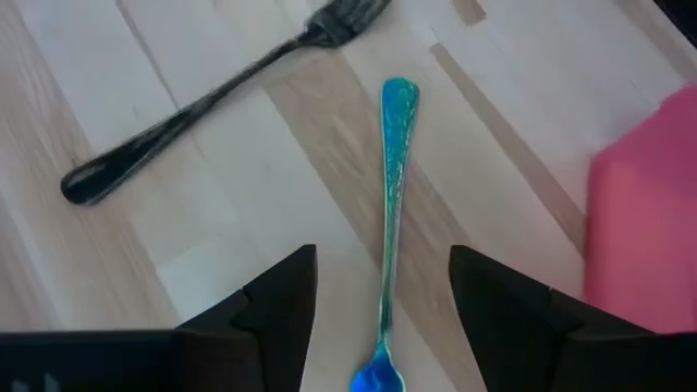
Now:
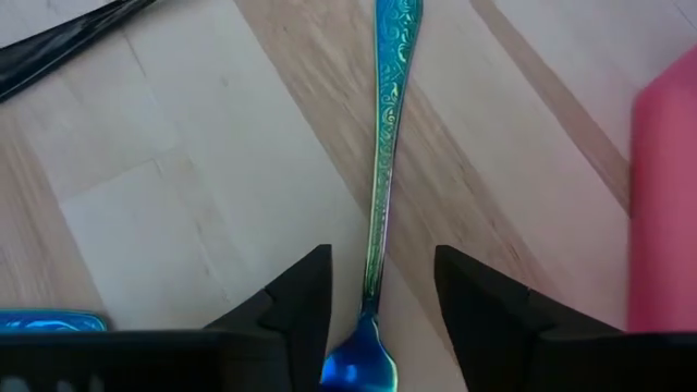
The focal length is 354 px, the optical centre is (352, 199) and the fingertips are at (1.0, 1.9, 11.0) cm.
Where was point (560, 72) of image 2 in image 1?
[530, 142]
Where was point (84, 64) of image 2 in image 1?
[164, 159]
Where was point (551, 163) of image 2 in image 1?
[522, 219]
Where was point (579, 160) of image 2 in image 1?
[545, 215]
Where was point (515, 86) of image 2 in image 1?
[494, 157]
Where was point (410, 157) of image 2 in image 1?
[411, 221]
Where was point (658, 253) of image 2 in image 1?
[603, 290]
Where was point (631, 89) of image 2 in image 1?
[588, 152]
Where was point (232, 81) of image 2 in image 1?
[274, 165]
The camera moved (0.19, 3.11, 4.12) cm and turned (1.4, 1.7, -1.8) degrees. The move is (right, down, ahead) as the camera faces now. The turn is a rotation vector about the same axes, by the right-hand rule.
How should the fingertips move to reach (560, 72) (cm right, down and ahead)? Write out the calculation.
Same point in image 1: (530, 142)
Lens distortion: small
Without the rotation = (530, 142) rotated by (-1.4, -1.7, 1.8) degrees = (518, 157)
Disparity in y = 157 − 72 = 85 px
Pixels from centre = 157 − 199 = -42 px
Depth = (focal length × move down − pixels from centre × move ahead) ÷ disparity = (354 × 3.11 − (-42) × 4.12) ÷ 85 = (1100.94 − (-173.04)) ÷ 85 = 1273.98 ÷ 85 = 15.0 cm
Right of the camera ≈ 9.0 cm
Down from the camera ≈ -5.4 cm
From the fingertips = (right, down, depth) − fingertips = (9.0, -5.4, 15.0) − (1.0, 1.9, 11.0) = (8.0, -7.3, 4.0) cm
Between the fingers? no
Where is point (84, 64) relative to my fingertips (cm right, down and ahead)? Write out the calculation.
Same point in image 1: (164, 159)
Lens distortion: small
Without the rotation = (164, 159) rotated by (-1.4, -1.7, 1.8) degrees = (152, 161)
Disparity in y = 161 − 64 = 97 px
Pixels from centre = 161 − 199 = -38 px
Depth = (focal length × move down − pixels from centre × move ahead) ÷ disparity = (354 × 3.11 − (-38) × 4.12) ÷ 97 = (1100.94 − (-156.56)) ÷ 97 = 1257.5 ÷ 97 = 13.0 cm
Right of the camera ≈ -10.0 cm
Down from the camera ≈ -5.0 cm
From the fingertips = (right, down, depth) − fingertips = (-10.0, -5.0, 13.0) − (1.0, 1.9, 11.0) = (-11.0, -6.9, 2.0) cm
Between the fingers? no
